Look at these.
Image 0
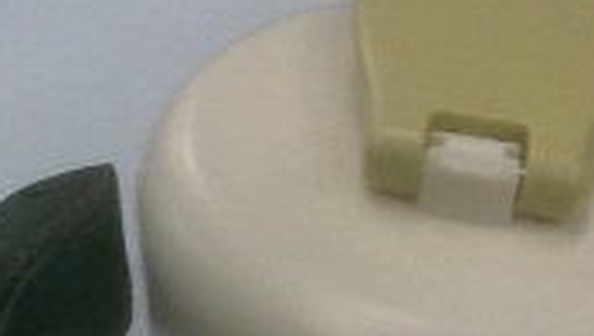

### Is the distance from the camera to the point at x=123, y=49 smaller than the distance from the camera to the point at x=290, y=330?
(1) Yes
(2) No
(2) No

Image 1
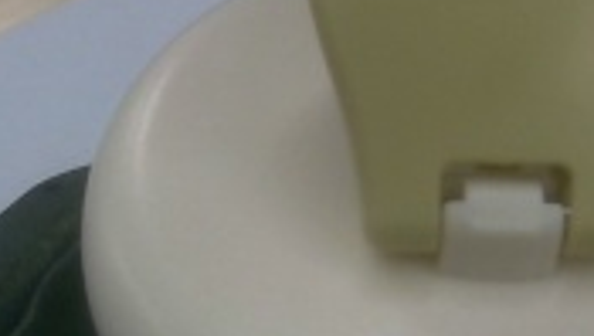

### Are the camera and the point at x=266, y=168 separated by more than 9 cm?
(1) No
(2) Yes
(1) No

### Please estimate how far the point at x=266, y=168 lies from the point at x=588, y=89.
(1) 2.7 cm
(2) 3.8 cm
(1) 2.7 cm

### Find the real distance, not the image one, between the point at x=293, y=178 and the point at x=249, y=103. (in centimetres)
1.0 cm

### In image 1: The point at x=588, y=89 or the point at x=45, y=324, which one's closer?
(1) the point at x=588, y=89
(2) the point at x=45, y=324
(1) the point at x=588, y=89

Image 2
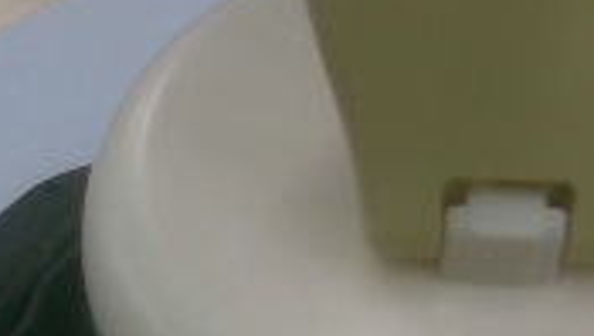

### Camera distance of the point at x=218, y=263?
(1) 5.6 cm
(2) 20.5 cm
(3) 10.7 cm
(1) 5.6 cm

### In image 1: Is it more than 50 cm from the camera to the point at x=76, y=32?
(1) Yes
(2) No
(2) No

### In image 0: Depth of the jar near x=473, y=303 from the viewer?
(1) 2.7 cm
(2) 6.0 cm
(2) 6.0 cm

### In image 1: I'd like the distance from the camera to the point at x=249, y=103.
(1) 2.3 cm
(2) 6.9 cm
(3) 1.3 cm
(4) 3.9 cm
(2) 6.9 cm

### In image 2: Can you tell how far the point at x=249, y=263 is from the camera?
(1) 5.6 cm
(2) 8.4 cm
(1) 5.6 cm

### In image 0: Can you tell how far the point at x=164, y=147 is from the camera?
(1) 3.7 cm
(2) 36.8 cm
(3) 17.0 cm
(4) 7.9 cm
(4) 7.9 cm

